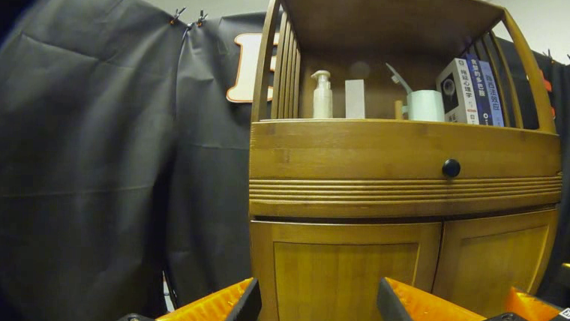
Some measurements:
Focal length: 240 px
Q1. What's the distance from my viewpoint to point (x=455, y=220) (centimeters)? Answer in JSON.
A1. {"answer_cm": 25.7}

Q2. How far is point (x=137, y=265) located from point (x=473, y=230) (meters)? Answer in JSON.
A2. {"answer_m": 0.732}

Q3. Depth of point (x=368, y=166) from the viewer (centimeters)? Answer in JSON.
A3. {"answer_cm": 28.5}

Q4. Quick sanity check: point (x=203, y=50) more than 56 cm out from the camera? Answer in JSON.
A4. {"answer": true}

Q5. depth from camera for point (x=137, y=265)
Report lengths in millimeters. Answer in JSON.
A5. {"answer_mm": 489}

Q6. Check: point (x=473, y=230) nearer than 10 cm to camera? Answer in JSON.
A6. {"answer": false}

